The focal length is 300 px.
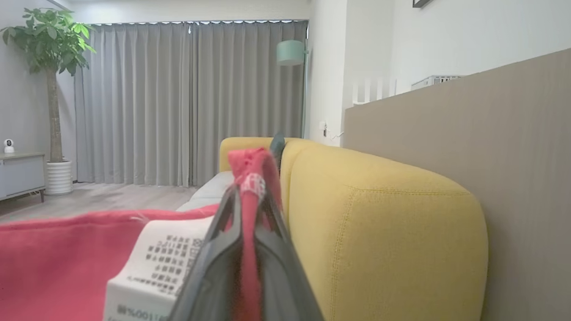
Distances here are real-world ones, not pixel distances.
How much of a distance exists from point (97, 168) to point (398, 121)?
3979 mm

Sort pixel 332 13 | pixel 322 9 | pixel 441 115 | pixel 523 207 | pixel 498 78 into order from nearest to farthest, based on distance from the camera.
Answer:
pixel 523 207 → pixel 498 78 → pixel 441 115 → pixel 332 13 → pixel 322 9

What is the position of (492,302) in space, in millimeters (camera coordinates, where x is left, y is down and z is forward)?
(-395, 274, 610)

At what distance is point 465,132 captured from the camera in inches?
28.82

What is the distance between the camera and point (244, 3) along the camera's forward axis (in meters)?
3.718

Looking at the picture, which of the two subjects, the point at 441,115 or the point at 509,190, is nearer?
the point at 509,190

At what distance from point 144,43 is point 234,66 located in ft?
3.980

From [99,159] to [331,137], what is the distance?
3.233m

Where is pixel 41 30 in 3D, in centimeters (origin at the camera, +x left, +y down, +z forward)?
(242.3, -130.9, 268.9)

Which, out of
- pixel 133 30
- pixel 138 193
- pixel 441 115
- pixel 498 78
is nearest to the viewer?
pixel 498 78

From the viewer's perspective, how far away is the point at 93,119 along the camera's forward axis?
12.214ft

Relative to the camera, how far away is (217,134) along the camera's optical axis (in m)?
3.864

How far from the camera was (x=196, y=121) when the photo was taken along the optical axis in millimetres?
3834

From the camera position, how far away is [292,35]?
151.60 inches

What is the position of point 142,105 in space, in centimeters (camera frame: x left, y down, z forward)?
(187.6, -73.3, 375.9)

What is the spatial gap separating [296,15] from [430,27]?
8.704 ft

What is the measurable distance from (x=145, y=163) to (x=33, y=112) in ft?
4.490

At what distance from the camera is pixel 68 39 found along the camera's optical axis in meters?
2.884

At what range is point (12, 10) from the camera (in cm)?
265.0

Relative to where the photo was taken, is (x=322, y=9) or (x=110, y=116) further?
(x=110, y=116)

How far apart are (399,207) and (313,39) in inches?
119.88

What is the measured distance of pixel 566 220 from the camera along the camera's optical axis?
48.4 centimetres
